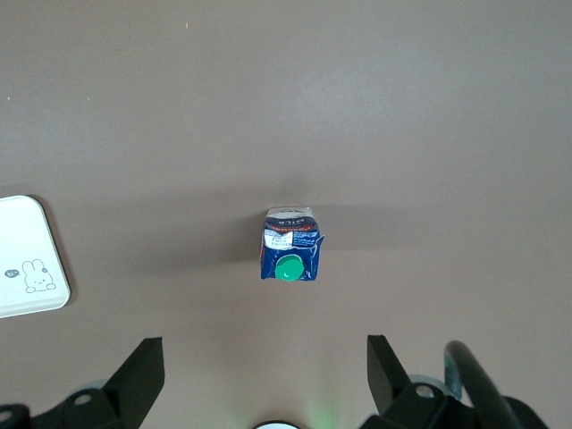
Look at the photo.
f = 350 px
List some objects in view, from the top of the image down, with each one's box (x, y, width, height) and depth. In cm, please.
1. white plastic case: [0, 196, 70, 121], 63.8 cm
2. blue milk carton: [260, 207, 64, 75], 40.7 cm

